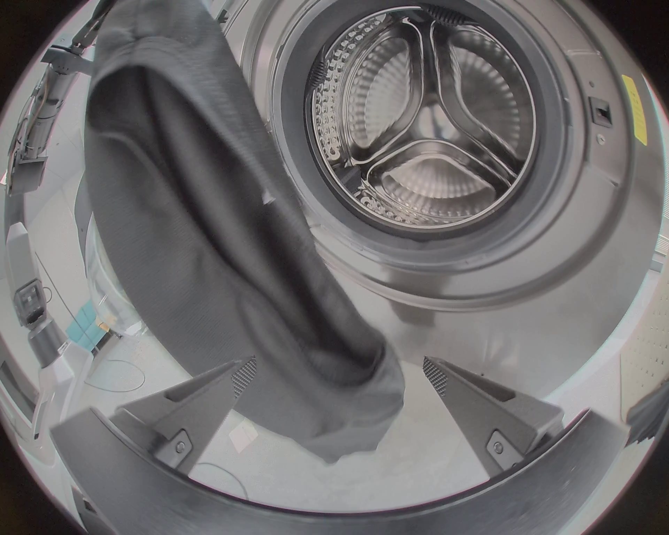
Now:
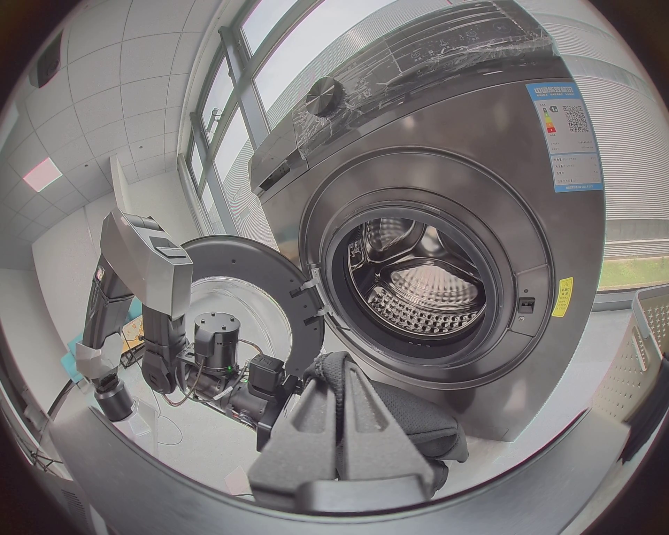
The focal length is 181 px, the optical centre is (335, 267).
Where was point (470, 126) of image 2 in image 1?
out of view
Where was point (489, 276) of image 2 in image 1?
moved
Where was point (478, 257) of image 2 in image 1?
moved
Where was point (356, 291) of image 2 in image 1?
[328, 170]
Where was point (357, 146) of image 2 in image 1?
out of view
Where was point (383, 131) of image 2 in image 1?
out of view
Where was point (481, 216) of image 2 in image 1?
out of view
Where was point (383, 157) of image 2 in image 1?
out of view
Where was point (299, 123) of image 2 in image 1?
out of view
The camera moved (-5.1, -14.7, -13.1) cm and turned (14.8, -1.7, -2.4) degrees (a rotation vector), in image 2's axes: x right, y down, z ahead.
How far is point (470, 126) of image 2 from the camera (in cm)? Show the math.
Same point in image 1: out of view, so can't triangulate
Estimated depth ≈ 12.5 cm
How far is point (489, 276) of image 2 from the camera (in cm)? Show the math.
Same point in image 1: it moved, so can't triangulate
Estimated depth ≈ 18.4 cm
